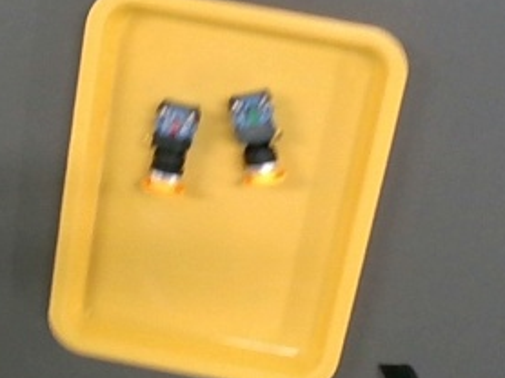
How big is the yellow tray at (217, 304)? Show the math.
True size ≈ 33.8 cm
Opposite edges: (187, 375), (254, 6)
Size in pixels = √((254 − 187)² + (375 − 6)²) = 375 px
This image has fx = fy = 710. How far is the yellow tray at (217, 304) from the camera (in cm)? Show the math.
Depth = focal length × true size / size in pixels = 710 × 33.8 / 375 = 64.0 cm
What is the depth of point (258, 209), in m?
0.63
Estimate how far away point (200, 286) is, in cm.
65.2
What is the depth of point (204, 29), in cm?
60.2
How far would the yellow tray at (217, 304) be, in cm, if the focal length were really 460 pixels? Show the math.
Depth = focal length × true size / size in pixels = 460 × 33.8 / 375 = 41.5 cm
